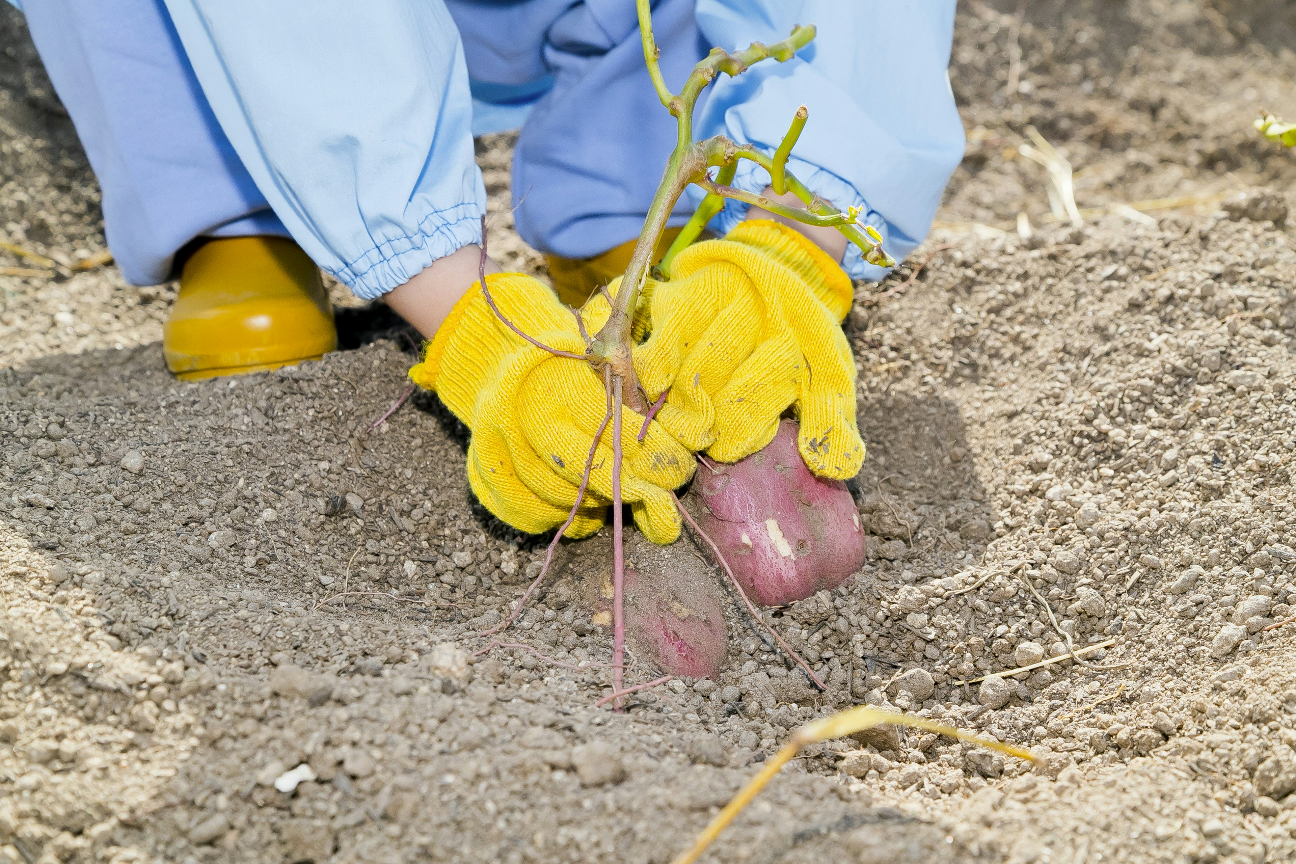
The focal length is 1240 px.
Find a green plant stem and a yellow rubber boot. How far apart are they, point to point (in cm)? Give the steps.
Green plant stem: pixel (672, 187), depth ≈ 57.9 cm
Yellow rubber boot: pixel (246, 310), depth ≈ 74.6 cm
Offset across the image ≈ 25.5 cm
Depth offset = 74.6 − 57.9 = 16.7 cm
Total distance = √(offset across the image² + depth offset²) = √(25.5² + 16.7²) = 30.5 cm
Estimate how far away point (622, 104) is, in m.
0.812
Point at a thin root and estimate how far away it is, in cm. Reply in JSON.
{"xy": [568, 519], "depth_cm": 60.2}
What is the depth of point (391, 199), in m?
0.617
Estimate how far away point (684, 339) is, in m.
0.616
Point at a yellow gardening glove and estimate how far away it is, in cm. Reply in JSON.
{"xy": [544, 413], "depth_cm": 59.5}
